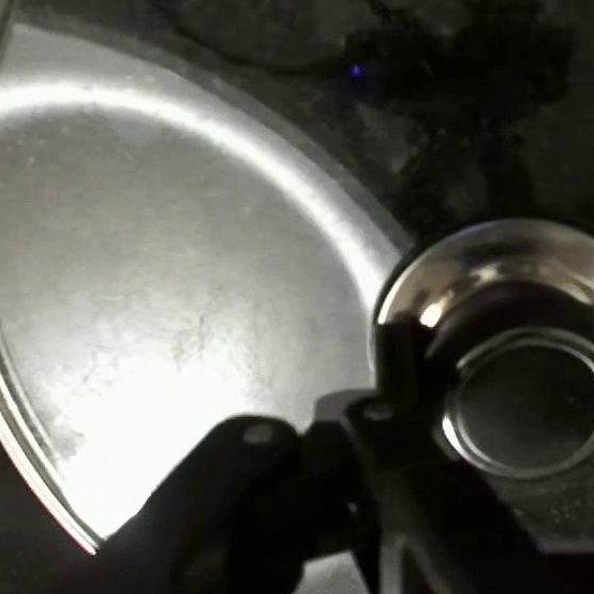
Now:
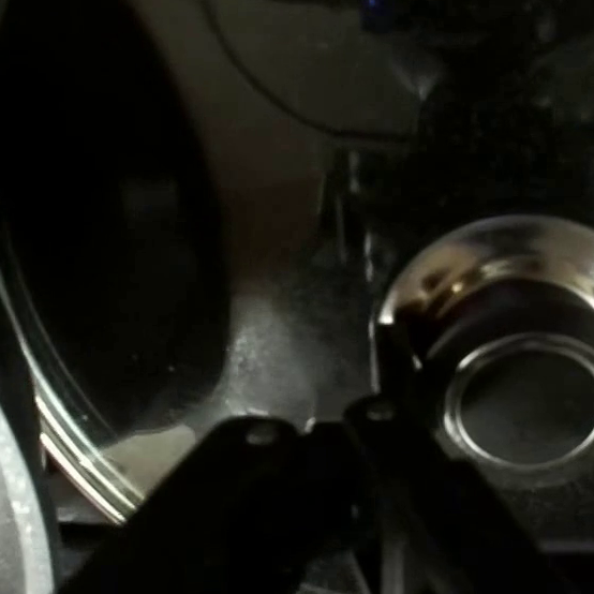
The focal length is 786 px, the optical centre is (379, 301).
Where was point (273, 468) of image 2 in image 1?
on the gripper
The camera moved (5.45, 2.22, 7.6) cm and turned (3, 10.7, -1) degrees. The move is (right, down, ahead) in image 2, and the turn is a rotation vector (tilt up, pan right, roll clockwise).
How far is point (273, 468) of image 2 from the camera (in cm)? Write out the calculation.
Same point in image 1: it moves with the camera, so can't triangulate
Estimated depth ≈ 11.0 cm
